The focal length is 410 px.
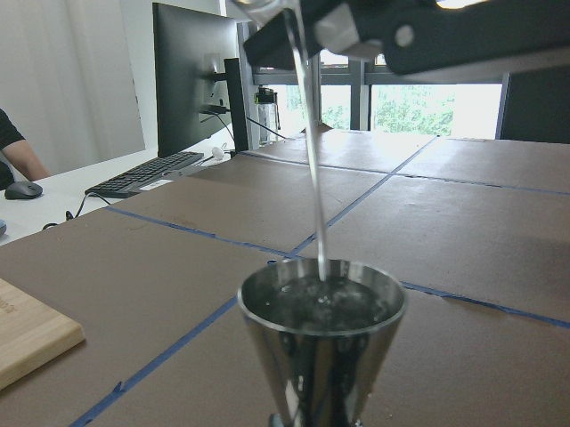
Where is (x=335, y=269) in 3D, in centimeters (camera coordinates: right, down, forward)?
(2.2, 2.4, 18.4)

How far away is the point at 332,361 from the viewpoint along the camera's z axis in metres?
0.139

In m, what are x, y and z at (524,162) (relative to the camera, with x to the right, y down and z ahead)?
(0.511, -0.115, 0.886)

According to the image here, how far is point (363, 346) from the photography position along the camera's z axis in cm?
14.0

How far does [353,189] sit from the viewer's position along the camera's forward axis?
0.776 meters

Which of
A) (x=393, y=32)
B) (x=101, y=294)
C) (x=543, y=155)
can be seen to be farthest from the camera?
(x=543, y=155)

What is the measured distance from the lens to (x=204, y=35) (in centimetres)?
103.8

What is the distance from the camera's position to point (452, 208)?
66.9cm

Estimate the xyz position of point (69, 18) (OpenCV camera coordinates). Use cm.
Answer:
(-116.7, -106.7, 222.2)

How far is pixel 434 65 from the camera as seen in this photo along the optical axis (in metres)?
0.096

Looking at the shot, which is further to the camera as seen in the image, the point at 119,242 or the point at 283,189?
the point at 283,189

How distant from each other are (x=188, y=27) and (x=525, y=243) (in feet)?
2.689

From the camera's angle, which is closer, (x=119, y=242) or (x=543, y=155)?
(x=119, y=242)

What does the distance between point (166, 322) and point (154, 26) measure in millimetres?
660

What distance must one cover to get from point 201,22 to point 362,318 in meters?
1.021

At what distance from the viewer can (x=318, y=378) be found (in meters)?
0.143

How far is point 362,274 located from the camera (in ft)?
0.586

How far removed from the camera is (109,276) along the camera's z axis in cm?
51.6

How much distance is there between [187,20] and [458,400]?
92.7 centimetres

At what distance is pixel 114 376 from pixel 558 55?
37.8 cm

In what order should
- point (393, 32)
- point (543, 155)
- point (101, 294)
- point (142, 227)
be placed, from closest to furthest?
1. point (393, 32)
2. point (101, 294)
3. point (142, 227)
4. point (543, 155)

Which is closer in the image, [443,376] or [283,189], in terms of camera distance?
[443,376]

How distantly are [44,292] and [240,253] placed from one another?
0.238 metres
